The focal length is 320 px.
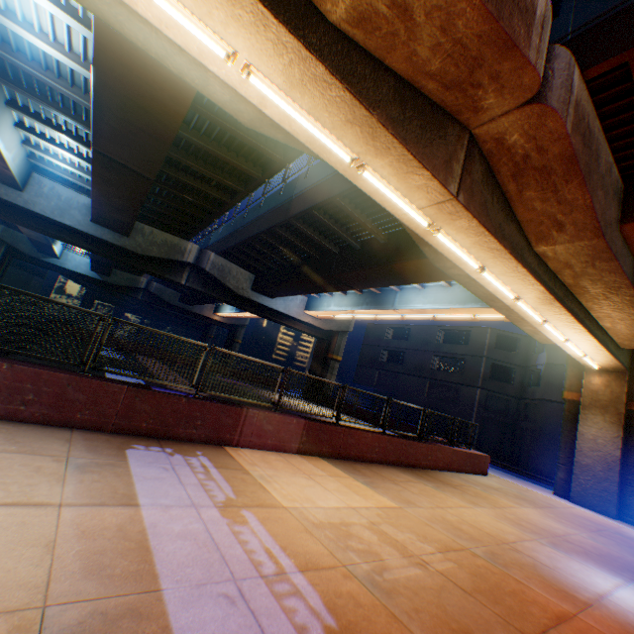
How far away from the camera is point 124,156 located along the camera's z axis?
11062mm

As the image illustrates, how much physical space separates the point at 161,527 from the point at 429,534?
15.1 ft

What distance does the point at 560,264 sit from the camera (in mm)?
8602

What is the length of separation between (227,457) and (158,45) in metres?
7.87

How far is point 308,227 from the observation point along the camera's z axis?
16.2 m

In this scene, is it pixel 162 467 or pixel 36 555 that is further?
pixel 162 467

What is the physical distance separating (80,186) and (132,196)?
7641 millimetres

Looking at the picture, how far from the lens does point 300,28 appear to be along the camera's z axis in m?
4.14

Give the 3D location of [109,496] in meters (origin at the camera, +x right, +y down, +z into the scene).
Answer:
(-2.60, 2.25, 3.97)

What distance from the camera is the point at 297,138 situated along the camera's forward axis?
19.1ft

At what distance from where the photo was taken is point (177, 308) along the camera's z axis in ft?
158

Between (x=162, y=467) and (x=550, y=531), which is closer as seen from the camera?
(x=162, y=467)

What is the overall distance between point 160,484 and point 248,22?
6.46 m

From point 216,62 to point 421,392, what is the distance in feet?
113

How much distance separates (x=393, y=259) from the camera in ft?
45.1

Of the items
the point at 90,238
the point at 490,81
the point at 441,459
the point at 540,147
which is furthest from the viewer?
the point at 90,238

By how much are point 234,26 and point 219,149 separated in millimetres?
8412

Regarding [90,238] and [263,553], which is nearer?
[263,553]

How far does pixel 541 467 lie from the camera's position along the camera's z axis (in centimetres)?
2434

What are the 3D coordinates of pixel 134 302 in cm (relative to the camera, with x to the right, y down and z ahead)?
(-3342, -263, 5797)

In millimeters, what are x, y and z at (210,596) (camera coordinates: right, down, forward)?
(-950, 2497, 2828)

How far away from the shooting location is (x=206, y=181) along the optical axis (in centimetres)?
1480

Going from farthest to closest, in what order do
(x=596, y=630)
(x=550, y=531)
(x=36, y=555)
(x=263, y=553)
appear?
(x=550, y=531) > (x=596, y=630) > (x=263, y=553) > (x=36, y=555)
